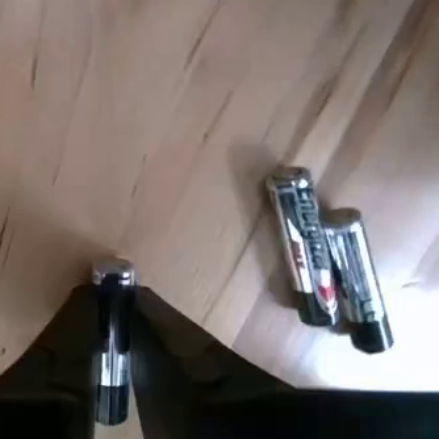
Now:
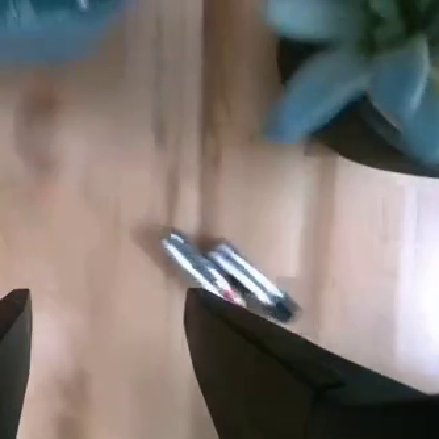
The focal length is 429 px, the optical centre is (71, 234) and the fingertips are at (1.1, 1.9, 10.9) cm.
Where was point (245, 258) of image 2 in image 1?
[368, 248]
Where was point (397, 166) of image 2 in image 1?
out of view
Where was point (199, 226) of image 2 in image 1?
[321, 181]
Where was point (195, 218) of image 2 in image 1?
[324, 167]
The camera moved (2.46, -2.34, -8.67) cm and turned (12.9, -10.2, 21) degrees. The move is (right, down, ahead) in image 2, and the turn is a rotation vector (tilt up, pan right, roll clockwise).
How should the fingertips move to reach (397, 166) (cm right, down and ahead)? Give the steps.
In image 1: out of view, so can't triangulate
Depth ≈ 14.1 cm
Right of the camera ≈ 10.9 cm
Down from the camera ≈ -2.3 cm
Offset = (right, down, depth) − fingertips = (10.9, -2.3, 14.1) − (1.1, 1.9, 10.9) = (9.8, -4.2, 3.2) cm
Would the fingertips close on that exact spot? no
